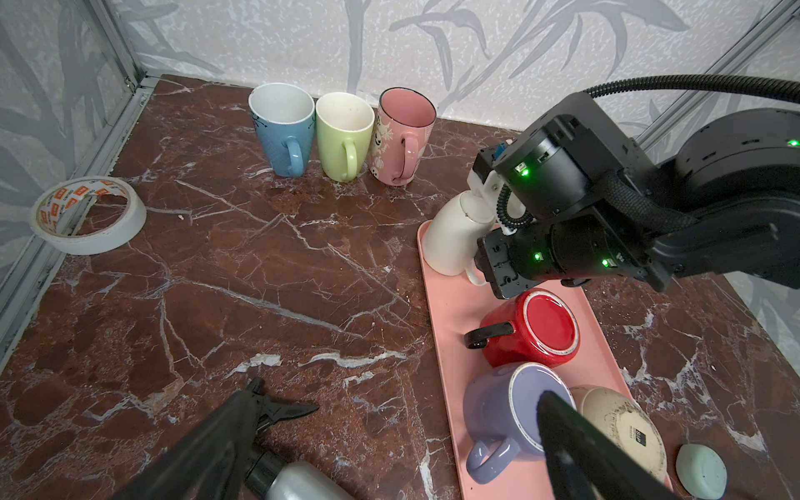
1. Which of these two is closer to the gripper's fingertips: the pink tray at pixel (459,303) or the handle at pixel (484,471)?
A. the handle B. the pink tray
A
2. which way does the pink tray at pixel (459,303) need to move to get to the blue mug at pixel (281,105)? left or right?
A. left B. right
A
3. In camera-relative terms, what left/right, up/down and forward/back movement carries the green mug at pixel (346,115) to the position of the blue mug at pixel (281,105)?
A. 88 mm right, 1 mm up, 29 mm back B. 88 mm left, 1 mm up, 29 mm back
B
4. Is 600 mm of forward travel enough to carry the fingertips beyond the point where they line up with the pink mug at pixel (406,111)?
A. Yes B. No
A
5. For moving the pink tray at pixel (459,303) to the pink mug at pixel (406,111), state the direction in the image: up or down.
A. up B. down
A
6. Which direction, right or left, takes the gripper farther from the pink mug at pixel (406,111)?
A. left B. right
A
